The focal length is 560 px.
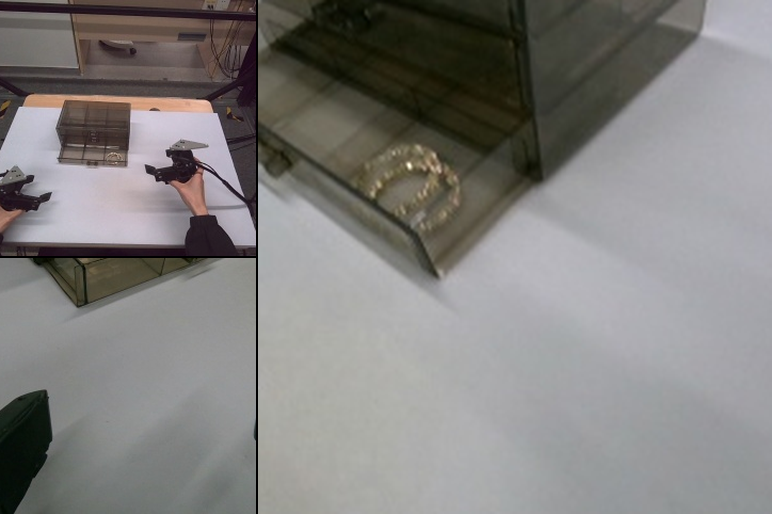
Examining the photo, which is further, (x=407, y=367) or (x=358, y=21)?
(x=358, y=21)

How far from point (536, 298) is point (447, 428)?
5.8 cm

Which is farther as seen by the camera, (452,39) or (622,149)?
(622,149)

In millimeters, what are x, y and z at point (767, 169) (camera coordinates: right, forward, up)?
(103, 236, 36)

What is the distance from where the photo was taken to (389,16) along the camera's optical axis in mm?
236

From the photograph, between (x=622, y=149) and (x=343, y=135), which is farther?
(x=343, y=135)

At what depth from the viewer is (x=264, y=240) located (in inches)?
9.65

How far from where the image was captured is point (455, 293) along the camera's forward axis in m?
0.215

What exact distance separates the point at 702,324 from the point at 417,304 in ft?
0.340

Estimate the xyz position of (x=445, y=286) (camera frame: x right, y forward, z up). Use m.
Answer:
(-0.028, 0.218, -0.012)

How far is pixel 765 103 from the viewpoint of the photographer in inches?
10.25

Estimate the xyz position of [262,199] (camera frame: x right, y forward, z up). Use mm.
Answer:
(-125, 263, 28)

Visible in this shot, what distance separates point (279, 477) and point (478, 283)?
0.318 ft

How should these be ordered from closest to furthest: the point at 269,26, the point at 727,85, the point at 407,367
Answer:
1. the point at 407,367
2. the point at 727,85
3. the point at 269,26

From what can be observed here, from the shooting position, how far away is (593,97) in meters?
0.240

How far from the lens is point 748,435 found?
171 mm

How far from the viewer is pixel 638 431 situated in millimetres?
175

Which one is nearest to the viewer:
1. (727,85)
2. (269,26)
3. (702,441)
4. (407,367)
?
(702,441)

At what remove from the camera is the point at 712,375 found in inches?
7.24

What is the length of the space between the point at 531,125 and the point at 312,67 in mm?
182

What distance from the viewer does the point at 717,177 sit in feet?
0.774

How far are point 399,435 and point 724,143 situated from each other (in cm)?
18.1

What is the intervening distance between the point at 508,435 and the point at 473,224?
0.287ft
